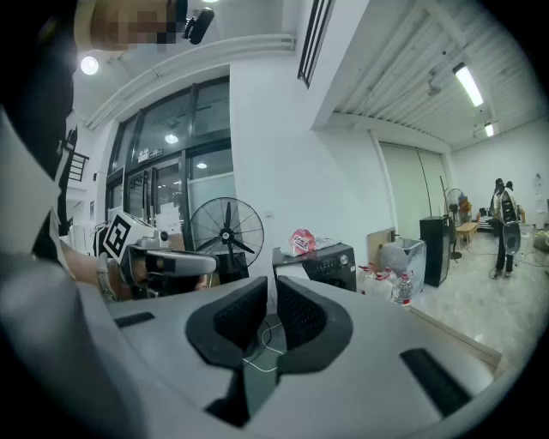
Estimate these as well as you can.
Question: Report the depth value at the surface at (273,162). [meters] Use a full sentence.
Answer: Relative to the camera, the surface at (273,162) sits at a depth of 1.629m.

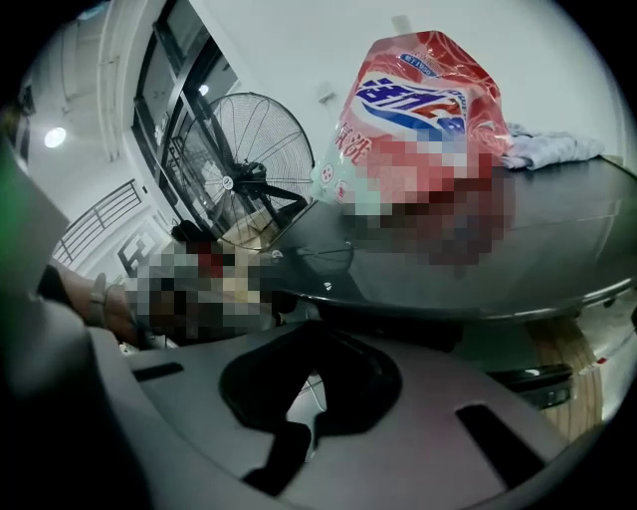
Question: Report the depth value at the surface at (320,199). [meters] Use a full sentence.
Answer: Relative to the camera, the surface at (320,199) sits at a depth of 0.195m.

